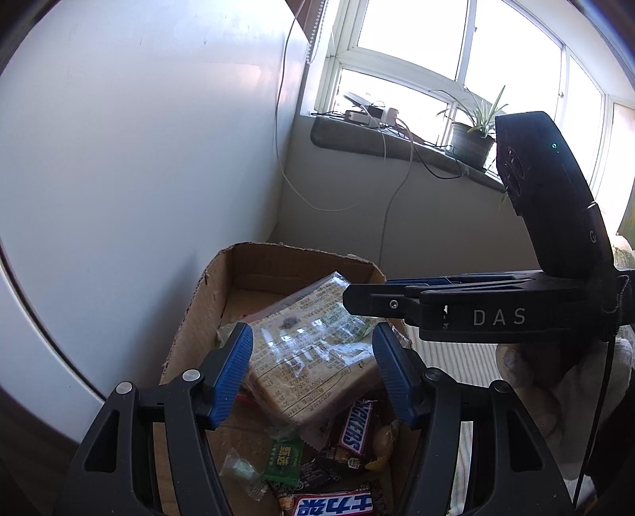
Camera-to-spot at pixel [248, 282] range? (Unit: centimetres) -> In camera coordinates, the spot at pixel [248, 282] has a depth of 26.9 cm.
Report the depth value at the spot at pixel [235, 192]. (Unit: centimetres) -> The spot at pixel [235, 192] sits 30.8 cm from the camera.
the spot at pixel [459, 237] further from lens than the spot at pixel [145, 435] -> yes
